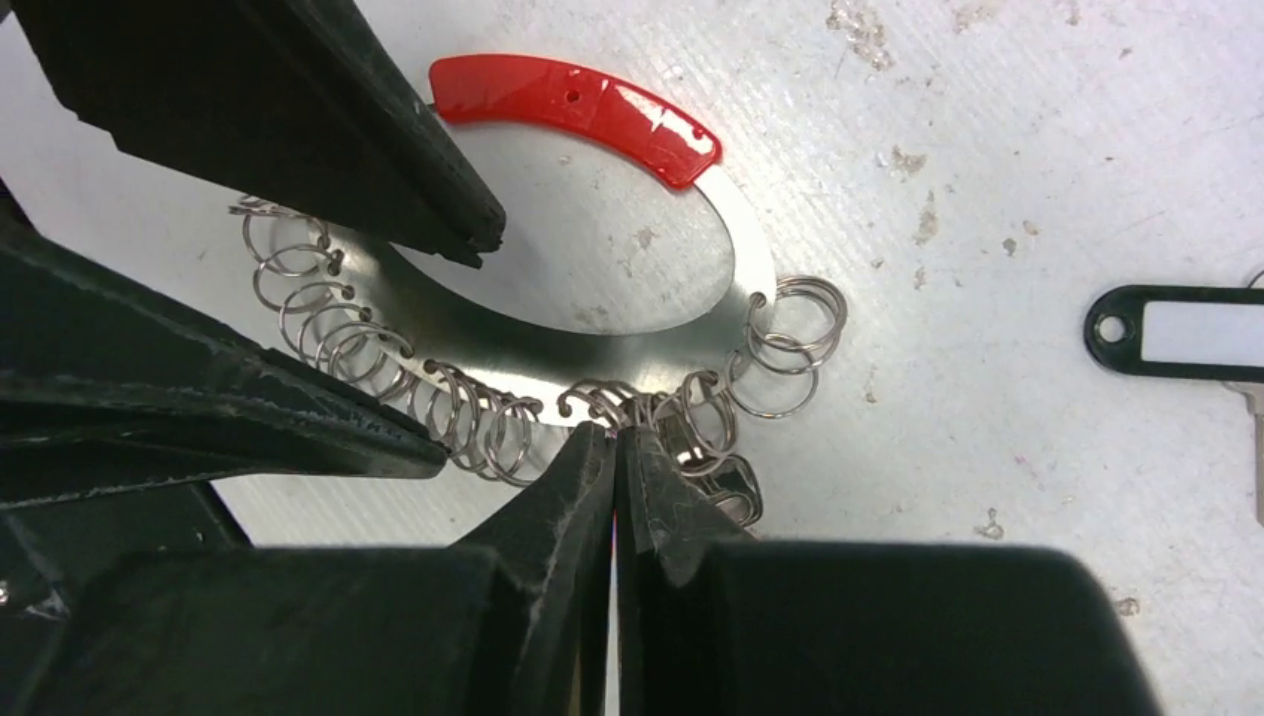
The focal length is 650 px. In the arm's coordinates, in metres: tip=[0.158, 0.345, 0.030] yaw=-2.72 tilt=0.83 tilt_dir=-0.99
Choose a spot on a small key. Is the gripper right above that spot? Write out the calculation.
Small key: at (1252, 388)
Spot straight below the gripper: (632, 418)
Offset right in the image ≈ 0.149 m
Offset up in the image ≈ 0.011 m
Image right, in the arm's axes = (cos(yaw), sin(yaw)) = (cos(-2.72), sin(-2.72)) = (-0.912, -0.409)
Image up, in the arm's axes = (-sin(yaw), cos(yaw)) = (0.409, -0.912)
Move = offset right × image right + offset up × image up = 0.149 × (-0.912, -0.409) + 0.011 × (0.409, -0.912) = (-0.131, -0.071) m
Target = tip + move = (0.158, 0.345) + (-0.131, -0.071) = (0.027, 0.274) m
Length of the move = √((-0.131)² + (-0.071)²) = 0.149 m
Lined up (within 0.02 m)? 0.149 ≥ 0.02, so no
